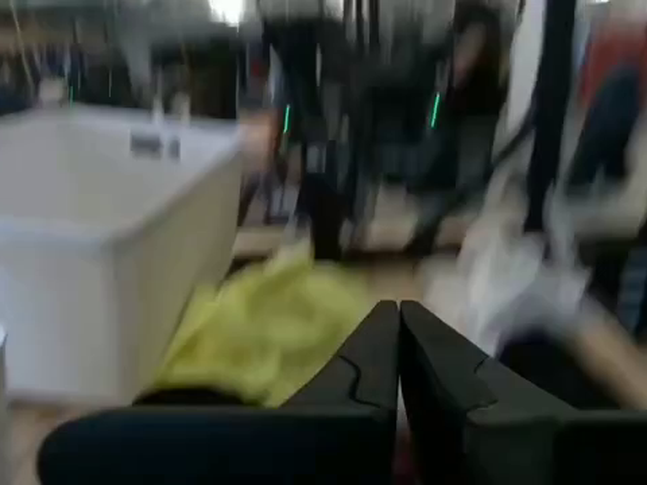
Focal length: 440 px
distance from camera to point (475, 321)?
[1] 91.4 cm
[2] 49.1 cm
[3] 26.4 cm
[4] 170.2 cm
2
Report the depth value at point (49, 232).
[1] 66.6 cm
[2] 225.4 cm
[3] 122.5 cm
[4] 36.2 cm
4
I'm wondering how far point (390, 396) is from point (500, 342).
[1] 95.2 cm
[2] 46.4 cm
2
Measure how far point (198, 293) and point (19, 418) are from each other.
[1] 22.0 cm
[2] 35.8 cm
1
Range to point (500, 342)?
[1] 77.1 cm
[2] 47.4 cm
2
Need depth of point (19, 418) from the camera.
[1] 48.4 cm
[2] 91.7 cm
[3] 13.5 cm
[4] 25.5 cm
1
